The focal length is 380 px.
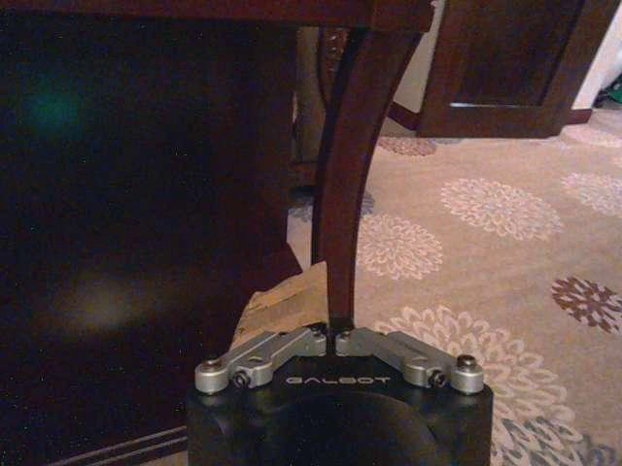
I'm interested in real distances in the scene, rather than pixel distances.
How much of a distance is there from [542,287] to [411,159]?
0.844m

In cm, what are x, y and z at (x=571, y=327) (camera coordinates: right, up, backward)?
(67.4, -23.4, -95.6)

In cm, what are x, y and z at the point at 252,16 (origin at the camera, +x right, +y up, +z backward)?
(-4.6, 18.7, -32.0)

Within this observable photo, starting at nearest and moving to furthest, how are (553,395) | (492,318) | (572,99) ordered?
(553,395) → (492,318) → (572,99)

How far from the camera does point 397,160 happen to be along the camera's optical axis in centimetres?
170.4

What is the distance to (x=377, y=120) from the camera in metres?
0.478

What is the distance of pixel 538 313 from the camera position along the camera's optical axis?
0.990 m

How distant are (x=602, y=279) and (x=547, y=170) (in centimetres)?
78.9

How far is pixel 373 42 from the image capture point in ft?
1.291

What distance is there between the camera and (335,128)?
1.555 feet

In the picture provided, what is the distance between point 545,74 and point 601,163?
52.1 cm

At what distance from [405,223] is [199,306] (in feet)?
2.481

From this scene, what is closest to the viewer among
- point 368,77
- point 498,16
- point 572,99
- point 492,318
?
point 368,77

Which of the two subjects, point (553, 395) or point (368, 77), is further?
point (553, 395)

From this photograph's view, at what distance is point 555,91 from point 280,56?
184.1cm

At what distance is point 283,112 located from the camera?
80.9 centimetres

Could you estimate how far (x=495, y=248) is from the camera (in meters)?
1.212

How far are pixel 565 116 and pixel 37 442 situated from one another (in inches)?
99.80

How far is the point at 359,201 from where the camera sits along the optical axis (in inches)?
21.74

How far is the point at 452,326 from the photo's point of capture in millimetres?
933

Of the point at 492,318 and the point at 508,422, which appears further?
the point at 492,318

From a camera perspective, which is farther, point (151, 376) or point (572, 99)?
point (572, 99)

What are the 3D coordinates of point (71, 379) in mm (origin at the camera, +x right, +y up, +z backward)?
(-422, -258, -674)
